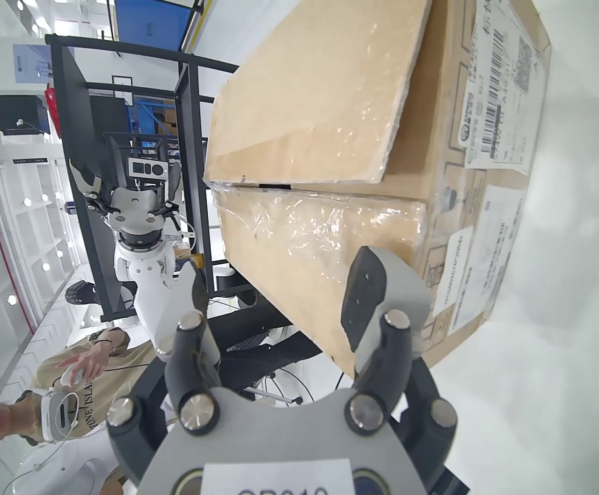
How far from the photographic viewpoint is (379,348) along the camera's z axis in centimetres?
7.2

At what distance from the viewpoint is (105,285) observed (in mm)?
679

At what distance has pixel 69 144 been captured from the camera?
553 millimetres

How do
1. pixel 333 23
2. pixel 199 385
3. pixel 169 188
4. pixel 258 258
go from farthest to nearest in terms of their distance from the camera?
pixel 169 188
pixel 258 258
pixel 333 23
pixel 199 385

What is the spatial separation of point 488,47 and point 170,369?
17.8 centimetres

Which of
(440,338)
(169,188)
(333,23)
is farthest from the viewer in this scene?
(169,188)

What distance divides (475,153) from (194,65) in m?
0.803

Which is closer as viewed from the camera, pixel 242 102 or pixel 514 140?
pixel 514 140

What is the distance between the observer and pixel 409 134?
0.306 ft

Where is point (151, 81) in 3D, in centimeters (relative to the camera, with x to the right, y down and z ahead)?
(-192.6, -231.4, 297.2)

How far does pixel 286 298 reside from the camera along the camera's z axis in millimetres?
214

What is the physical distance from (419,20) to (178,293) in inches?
5.41

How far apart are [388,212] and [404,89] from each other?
52 millimetres

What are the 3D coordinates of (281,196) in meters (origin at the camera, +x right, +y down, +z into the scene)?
(-0.008, -0.042, 0.187)

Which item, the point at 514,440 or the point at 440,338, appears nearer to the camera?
the point at 440,338

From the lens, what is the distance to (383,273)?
8.7cm

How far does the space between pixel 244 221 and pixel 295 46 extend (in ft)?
0.573

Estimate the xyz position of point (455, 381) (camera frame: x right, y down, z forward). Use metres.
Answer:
(0.183, 0.148, 0.239)

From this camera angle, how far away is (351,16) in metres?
0.096

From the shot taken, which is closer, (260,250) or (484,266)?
(484,266)

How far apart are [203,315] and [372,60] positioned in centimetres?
12.2

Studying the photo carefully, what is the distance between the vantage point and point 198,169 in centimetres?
71.8

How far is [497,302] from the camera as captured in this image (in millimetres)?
196
